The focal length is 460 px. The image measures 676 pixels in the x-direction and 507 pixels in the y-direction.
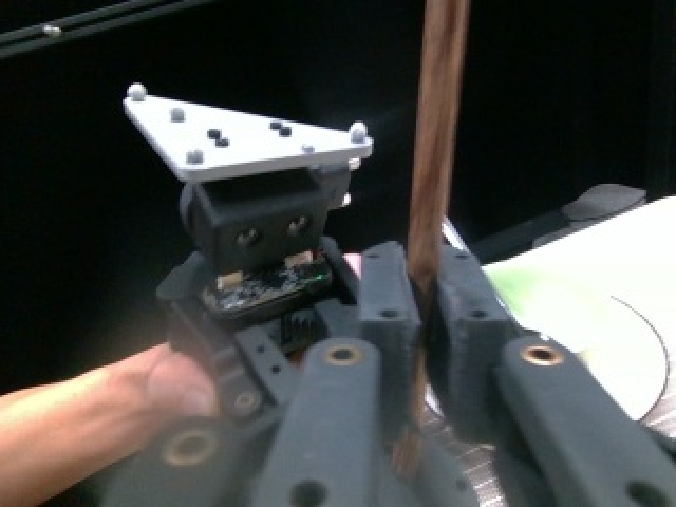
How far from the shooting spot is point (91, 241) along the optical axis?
1.16 metres

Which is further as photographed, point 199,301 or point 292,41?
point 292,41

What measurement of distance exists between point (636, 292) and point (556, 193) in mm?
1322

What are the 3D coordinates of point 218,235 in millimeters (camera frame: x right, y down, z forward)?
(-36, -5, 144)

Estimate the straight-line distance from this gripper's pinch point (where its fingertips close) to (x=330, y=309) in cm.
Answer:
6.3

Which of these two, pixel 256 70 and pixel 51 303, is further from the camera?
pixel 51 303

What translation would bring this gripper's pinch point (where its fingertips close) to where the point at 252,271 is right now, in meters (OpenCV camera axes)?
(-0.048, 0.000, 0.059)

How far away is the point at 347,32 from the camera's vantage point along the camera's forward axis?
1.12 meters

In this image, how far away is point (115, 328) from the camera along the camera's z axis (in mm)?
1272

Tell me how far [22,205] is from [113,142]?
0.25m

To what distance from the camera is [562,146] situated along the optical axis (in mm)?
1516

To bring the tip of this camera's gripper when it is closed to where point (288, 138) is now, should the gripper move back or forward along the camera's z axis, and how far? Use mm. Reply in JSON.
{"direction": "forward", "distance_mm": 37}

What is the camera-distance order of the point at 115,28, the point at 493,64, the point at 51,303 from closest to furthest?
the point at 115,28 → the point at 51,303 → the point at 493,64

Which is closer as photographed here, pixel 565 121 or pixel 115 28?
pixel 115 28

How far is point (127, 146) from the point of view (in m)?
1.09

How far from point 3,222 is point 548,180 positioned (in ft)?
5.16

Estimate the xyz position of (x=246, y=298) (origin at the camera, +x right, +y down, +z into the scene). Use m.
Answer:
(-0.031, 0.016, 0.162)

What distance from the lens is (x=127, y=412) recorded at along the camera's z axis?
28.7cm

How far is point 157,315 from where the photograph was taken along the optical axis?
4.179 feet

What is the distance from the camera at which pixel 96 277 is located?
3.937 ft

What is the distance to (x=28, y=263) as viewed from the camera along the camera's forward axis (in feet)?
3.74

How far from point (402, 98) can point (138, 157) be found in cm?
68.3

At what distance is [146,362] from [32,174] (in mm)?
990

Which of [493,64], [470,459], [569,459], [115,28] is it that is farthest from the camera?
[493,64]

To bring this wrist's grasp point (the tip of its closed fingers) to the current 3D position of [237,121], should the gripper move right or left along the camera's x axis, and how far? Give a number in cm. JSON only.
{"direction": "left", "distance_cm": 5.1}

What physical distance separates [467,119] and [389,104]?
0.29 m

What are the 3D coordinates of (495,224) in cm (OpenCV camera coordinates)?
(55.2, -10.0, 156.7)
